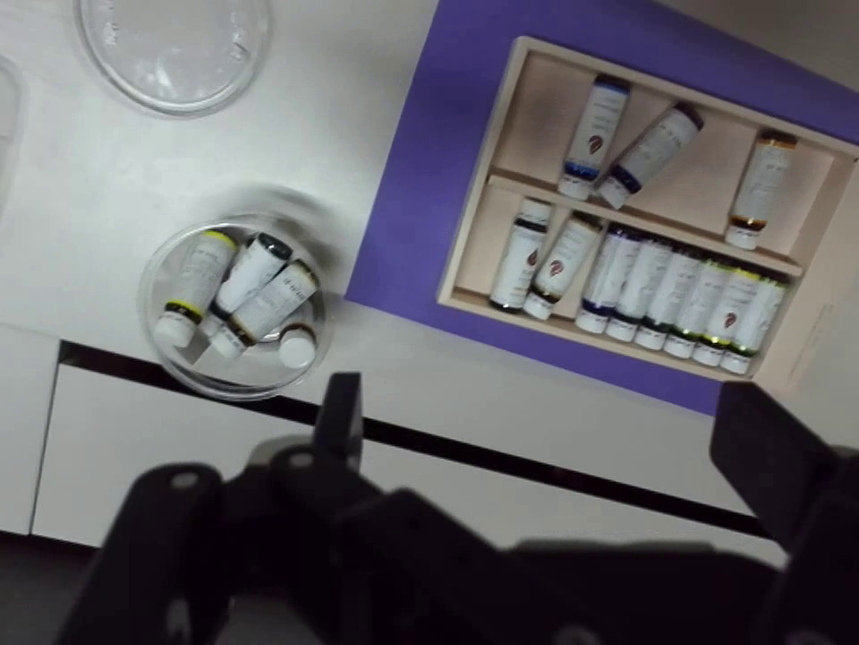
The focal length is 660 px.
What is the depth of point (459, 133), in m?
0.448
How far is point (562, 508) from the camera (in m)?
0.558
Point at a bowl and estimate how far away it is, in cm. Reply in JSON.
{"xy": [250, 377], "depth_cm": 45.7}
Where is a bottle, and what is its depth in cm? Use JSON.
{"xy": [671, 133], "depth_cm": 43.6}
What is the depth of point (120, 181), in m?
0.440
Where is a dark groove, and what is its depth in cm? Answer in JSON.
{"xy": [90, 359], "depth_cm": 48.4}
